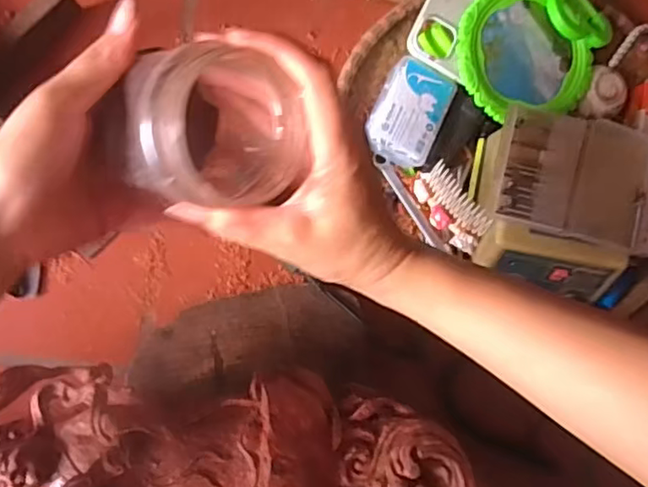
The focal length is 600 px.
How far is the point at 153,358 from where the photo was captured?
505 millimetres

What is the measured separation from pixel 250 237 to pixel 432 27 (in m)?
0.321

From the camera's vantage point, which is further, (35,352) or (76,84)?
(35,352)

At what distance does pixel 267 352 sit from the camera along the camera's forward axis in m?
0.492

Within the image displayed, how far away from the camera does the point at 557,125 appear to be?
0.487 metres

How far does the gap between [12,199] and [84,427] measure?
0.129 m

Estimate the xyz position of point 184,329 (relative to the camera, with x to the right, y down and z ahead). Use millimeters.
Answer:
(-120, 73, 517)

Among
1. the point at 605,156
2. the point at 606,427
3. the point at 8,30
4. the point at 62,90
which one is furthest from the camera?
the point at 8,30

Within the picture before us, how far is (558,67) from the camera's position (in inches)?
21.02

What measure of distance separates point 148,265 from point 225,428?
251 mm

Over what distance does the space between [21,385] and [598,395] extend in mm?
319

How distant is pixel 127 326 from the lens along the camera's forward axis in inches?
21.29

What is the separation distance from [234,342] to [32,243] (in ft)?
0.821

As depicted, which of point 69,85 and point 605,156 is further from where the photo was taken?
point 605,156

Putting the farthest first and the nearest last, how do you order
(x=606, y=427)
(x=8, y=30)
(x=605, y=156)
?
(x=8, y=30), (x=605, y=156), (x=606, y=427)

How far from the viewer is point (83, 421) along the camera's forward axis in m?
0.315

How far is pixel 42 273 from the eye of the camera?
20.76 inches

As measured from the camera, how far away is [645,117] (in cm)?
54.0

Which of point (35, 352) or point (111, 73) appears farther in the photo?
point (35, 352)

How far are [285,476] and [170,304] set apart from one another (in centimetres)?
27.7

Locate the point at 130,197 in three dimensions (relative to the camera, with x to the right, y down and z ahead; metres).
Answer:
(-0.105, -0.025, 0.323)

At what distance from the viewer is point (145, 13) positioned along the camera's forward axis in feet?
1.838

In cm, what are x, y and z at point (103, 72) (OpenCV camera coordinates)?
(-10.1, -7.8, 27.1)
